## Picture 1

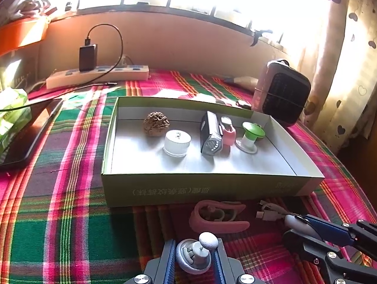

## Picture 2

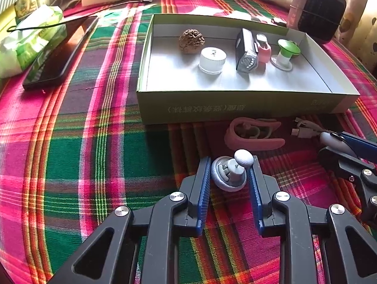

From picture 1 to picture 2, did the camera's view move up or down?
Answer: Down
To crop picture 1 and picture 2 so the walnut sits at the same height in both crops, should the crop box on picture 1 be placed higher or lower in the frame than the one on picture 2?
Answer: Lower
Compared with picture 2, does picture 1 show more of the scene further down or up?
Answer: Up
